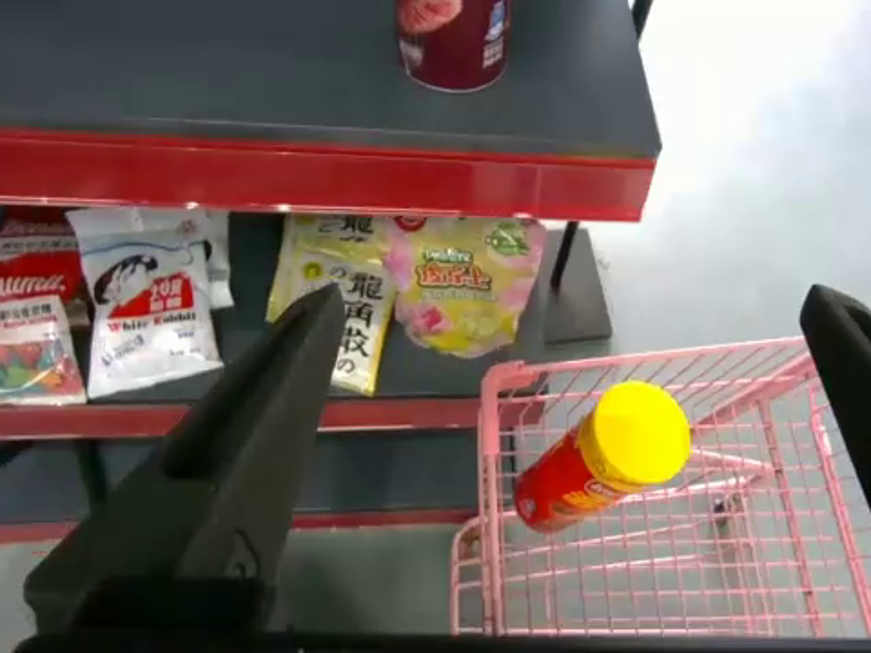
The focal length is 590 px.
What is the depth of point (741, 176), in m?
1.627
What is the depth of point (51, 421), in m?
0.632
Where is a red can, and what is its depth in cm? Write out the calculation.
Location: (450, 29)
Edges: (400, 45), (505, 45)
Span in the image = 505 - 400 = 105 px
Physical span ~ 5.6 cm
Depth = focal length * physical span / span in the image = 590 * 5.6 / 105 = 31.5 cm
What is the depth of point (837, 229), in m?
1.601
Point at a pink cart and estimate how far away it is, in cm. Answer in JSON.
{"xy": [730, 554], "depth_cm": 112.1}
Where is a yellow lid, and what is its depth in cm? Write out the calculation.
Location: (641, 428)
Edges: (641, 381), (641, 483)
Span in the image = 483 - 381 = 102 px
Physical span ~ 6.5 cm
Depth = focal length * physical span / span in the image = 590 * 6.5 / 102 = 37.6 cm
